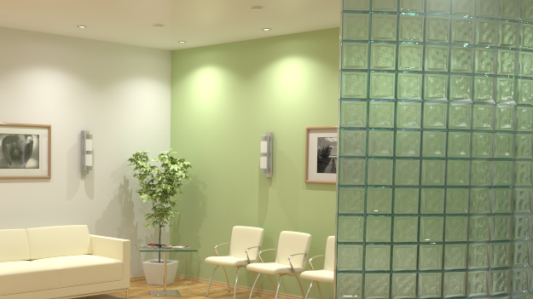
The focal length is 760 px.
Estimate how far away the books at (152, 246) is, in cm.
983.8
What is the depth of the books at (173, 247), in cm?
976.7
